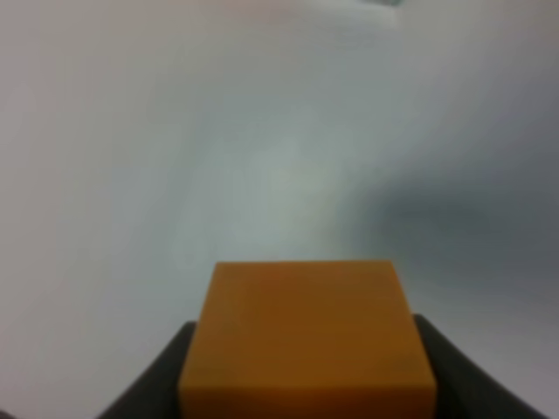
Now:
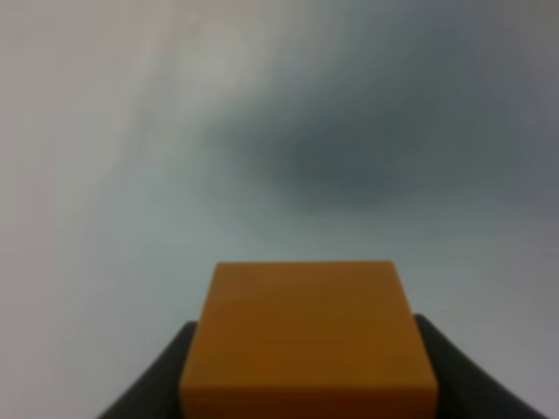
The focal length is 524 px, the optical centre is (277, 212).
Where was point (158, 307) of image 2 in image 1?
[188, 263]
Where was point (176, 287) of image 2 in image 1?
[206, 247]
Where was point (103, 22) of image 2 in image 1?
[188, 28]
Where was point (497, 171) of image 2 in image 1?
[488, 173]
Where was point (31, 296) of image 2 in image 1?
[93, 240]
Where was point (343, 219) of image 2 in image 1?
[351, 203]
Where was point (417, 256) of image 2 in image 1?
[413, 244]
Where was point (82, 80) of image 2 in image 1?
[165, 70]
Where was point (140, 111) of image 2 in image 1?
[202, 97]
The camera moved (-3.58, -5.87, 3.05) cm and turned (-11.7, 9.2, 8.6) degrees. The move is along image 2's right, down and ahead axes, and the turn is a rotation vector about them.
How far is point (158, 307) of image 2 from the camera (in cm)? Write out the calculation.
Match in image 1: (188, 263)
Lens distortion: small
Without the rotation = (188, 263) rotated by (11.7, -9.2, -8.6) degrees = (99, 175)
Shift in y = 175 − 307 = -132 px
Pixels from centre = 175 − 212 = -37 px
Depth = (focal length × move down − pixels from centre × move ahead) ÷ shift = (524 × (-5.87) − (-37) × 3.05) ÷ (-132) = (-3075.88 − (-112.85)) ÷ (-132) = -2963.03 ÷ (-132) = 22.4 cm
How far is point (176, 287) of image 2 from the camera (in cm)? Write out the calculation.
Match in image 1: (206, 247)
Lens distortion: small
Without the rotation = (206, 247) rotated by (11.7, -9.2, -8.6) degrees = (115, 156)
Shift in y = 156 − 287 = -131 px
Pixels from centre = 156 − 212 = -56 px
Depth = (focal length × move down − pixels from centre × move ahead) ÷ shift = (524 × (-5.87) − (-56) × 3.05) ÷ (-131) = (-3075.88 − (-170.8)) ÷ (-131) = -2905.08 ÷ (-131) = 22.2 cm
